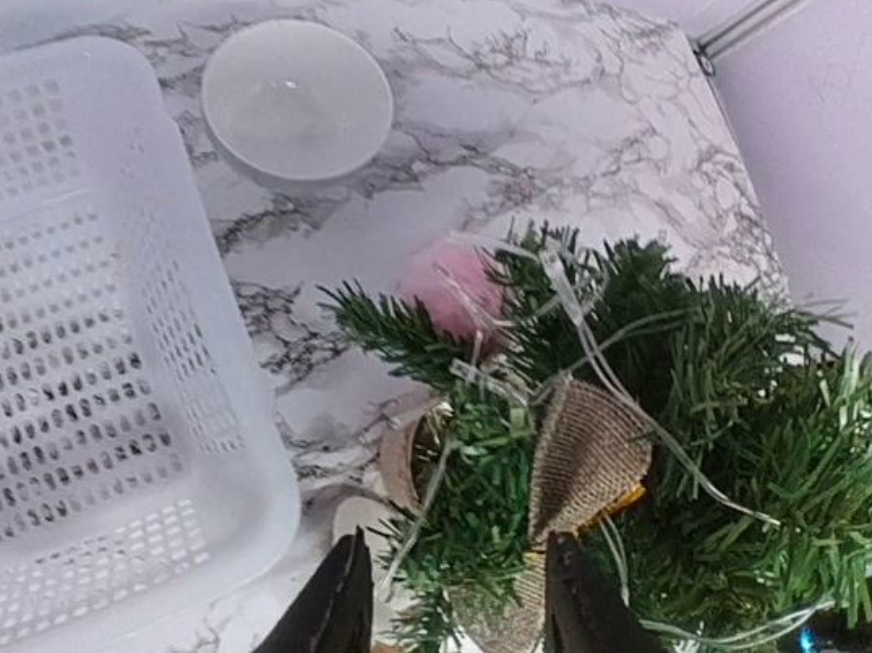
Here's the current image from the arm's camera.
Looking at the image, how far left or right of the fingertips is the white bowl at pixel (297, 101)? Something like 10.6 cm left.
What up/down adjustment of the end effector, in its own frame, centers it on the white bowl? Looks like 5.0 cm up.
How far ahead of the fingertips is the white bowl, measured along the gripper's pointing direction? Looks like 29.9 cm.
